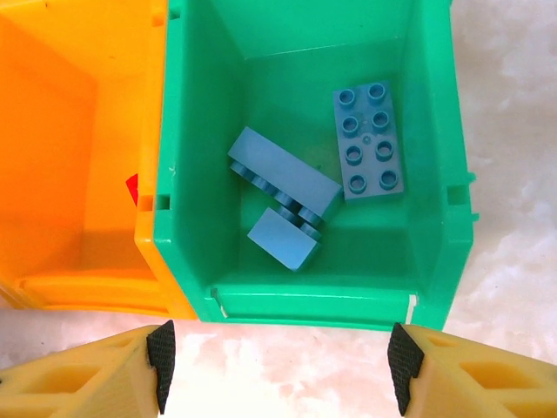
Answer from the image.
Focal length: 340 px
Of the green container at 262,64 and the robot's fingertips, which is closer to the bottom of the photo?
The robot's fingertips are nearer the bottom of the photo than the green container at 262,64.

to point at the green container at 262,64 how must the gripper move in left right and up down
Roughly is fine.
Shift 11 mm to the left and 62 mm up.

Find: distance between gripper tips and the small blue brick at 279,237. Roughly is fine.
Approximately 86 mm.

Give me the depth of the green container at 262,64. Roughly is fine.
I'd say 227 mm.

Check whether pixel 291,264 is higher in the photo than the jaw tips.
Yes.

